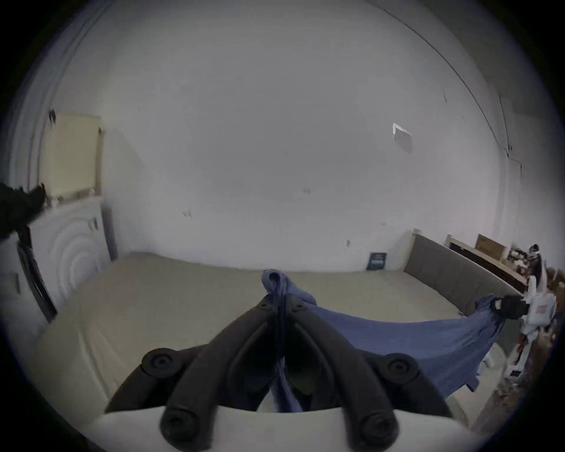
Query: Tell me: the spot at pixel [209, 127] or the spot at pixel [370, 210], which is nearer the camera?
A: the spot at pixel [370, 210]
B: the spot at pixel [209, 127]
Result: B
Query: From the camera, how far is the spot at pixel [205, 262]?
A: 453 millimeters
B: 886 millimeters
Result: B
Query: dist the spot at pixel [370, 210] to the spot at pixel [296, 90]?
A: 606 millimeters
B: 851 millimeters
Result: B
